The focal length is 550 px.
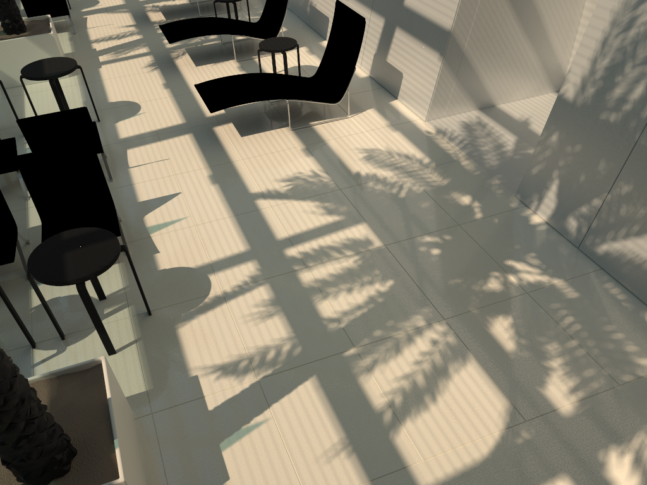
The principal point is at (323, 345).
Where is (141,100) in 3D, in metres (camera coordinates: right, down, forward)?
(-2.65, -3.56, 7.99)

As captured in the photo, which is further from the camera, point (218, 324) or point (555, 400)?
point (218, 324)

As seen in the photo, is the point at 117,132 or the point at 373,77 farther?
the point at 373,77

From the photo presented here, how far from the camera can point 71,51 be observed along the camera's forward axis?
954 centimetres

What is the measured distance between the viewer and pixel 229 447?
12.6 feet

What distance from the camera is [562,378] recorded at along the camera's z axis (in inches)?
163

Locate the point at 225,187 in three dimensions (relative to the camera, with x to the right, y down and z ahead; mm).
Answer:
(-1111, -1778, 6231)

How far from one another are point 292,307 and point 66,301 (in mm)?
2063

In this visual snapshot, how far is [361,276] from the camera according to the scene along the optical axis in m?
5.06

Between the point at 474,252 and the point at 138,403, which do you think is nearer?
the point at 138,403

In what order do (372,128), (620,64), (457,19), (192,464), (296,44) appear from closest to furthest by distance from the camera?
(192,464)
(620,64)
(457,19)
(372,128)
(296,44)

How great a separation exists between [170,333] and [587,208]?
3910 mm

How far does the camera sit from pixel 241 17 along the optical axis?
1041 cm

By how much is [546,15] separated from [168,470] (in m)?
6.88

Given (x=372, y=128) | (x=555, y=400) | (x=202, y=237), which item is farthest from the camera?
(x=372, y=128)

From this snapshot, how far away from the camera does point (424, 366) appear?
14.1ft

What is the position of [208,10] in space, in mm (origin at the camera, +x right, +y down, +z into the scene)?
(-2252, -6574, 10820)

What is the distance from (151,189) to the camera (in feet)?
20.6

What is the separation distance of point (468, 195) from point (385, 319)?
2.14m

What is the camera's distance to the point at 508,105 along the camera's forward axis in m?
7.37

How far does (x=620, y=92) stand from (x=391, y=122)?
312 cm

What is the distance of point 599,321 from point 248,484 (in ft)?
10.2

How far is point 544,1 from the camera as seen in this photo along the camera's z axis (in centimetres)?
663
